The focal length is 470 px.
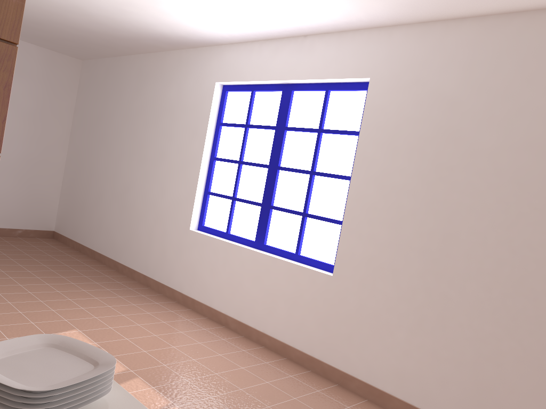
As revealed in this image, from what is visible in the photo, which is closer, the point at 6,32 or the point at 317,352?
the point at 6,32

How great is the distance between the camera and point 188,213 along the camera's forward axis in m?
4.59

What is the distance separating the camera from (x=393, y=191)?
313cm

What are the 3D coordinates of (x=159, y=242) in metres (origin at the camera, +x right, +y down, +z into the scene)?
(-1.17, 0.39, 4.88)

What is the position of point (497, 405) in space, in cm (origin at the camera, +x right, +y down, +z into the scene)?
(123, 110, 258)

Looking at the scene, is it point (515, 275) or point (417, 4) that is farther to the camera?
point (417, 4)

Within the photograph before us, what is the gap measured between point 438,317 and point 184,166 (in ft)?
9.32

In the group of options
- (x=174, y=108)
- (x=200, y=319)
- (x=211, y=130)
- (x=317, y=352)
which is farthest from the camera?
(x=174, y=108)

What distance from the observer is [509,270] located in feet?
8.55

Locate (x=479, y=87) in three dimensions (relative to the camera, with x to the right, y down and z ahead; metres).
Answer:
(1.23, -0.70, 2.81)

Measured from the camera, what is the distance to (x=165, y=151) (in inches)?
195

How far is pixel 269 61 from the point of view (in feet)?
13.2

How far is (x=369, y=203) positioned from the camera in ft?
10.6

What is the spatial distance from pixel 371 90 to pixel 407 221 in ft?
3.19

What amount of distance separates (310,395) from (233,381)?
1.62ft

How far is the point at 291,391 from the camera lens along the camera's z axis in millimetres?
3008

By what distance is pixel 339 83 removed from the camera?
143 inches

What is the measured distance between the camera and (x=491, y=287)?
105 inches

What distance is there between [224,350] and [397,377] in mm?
1257

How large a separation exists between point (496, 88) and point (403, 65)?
0.65 meters

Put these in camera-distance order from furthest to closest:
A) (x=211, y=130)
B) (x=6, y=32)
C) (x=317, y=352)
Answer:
(x=211, y=130)
(x=317, y=352)
(x=6, y=32)

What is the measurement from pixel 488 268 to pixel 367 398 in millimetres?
1168

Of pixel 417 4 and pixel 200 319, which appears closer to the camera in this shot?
pixel 417 4
